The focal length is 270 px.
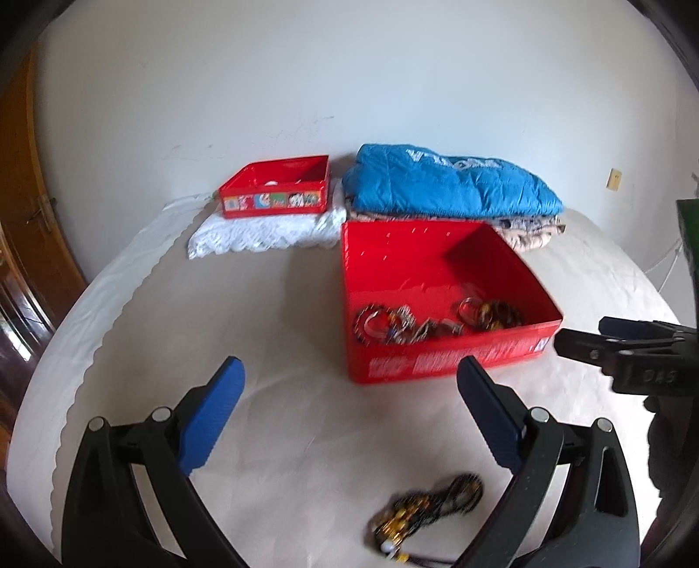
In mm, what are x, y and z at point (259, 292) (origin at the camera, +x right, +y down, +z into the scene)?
(-133, 7, 377)

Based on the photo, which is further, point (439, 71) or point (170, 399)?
point (439, 71)

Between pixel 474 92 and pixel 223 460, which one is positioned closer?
pixel 223 460

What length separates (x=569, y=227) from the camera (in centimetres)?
57.8

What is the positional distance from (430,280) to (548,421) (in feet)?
1.140

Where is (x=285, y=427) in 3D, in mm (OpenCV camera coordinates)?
(-63, 135, 228)

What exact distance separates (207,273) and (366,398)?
1.099ft

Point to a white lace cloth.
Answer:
[262,232]

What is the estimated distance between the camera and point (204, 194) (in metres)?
0.719

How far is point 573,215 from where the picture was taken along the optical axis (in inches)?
26.28

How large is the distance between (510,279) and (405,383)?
0.754ft

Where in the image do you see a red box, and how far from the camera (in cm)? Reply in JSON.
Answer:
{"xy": [446, 363], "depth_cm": 25.1}

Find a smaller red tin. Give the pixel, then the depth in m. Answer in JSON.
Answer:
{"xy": [275, 188], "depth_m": 0.490}

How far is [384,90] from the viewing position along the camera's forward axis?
22.03 inches

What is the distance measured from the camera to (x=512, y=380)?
0.846 ft

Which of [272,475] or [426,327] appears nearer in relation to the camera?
[272,475]

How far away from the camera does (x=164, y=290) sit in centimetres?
38.0

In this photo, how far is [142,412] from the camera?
8.55 inches

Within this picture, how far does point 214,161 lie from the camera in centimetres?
66.4

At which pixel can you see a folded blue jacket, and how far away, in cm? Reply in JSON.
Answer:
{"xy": [450, 186], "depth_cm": 46.0}

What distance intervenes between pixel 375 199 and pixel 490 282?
0.246 meters
